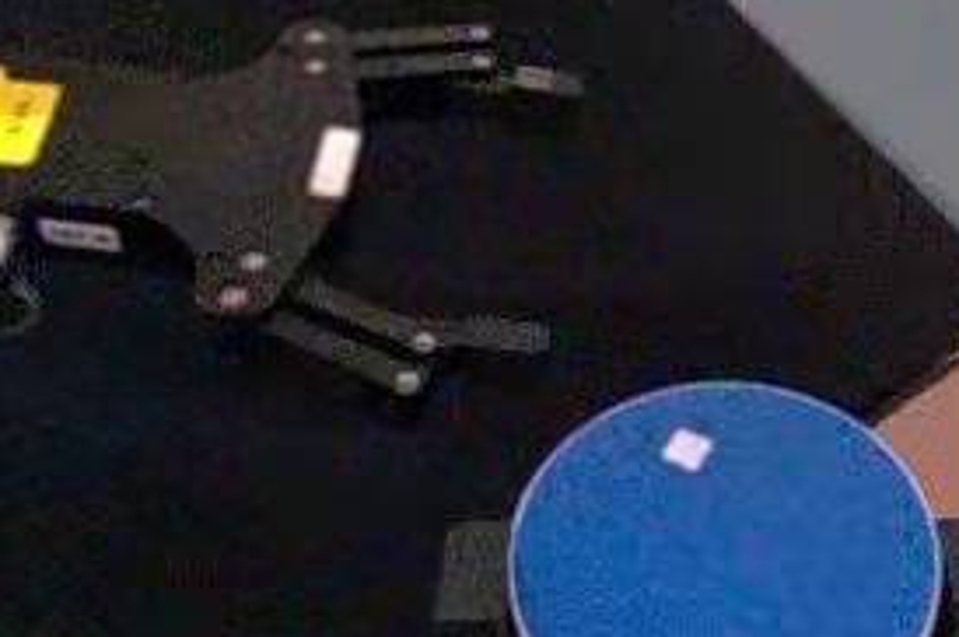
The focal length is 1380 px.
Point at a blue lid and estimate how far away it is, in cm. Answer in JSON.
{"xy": [726, 551], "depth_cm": 14.8}
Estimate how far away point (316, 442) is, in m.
0.44
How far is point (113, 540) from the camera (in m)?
0.39
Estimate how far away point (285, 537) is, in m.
0.40
